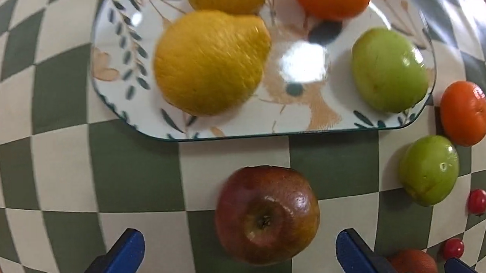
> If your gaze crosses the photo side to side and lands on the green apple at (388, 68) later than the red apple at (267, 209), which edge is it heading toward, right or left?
Right.
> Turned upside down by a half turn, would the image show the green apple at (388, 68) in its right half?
No.
